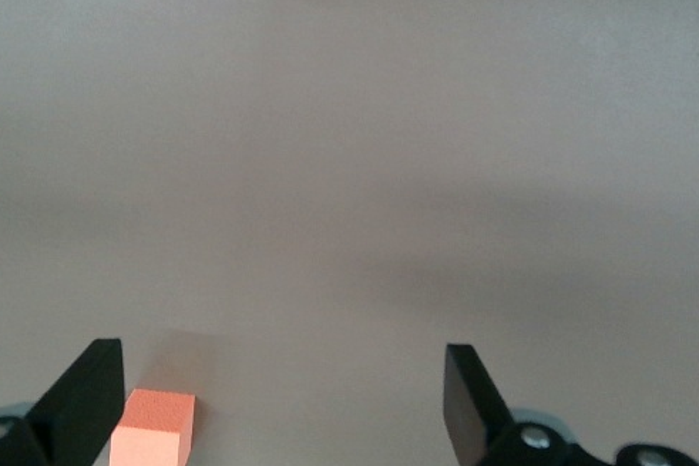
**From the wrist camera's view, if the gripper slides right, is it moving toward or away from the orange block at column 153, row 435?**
away from

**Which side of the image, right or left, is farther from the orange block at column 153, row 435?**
right

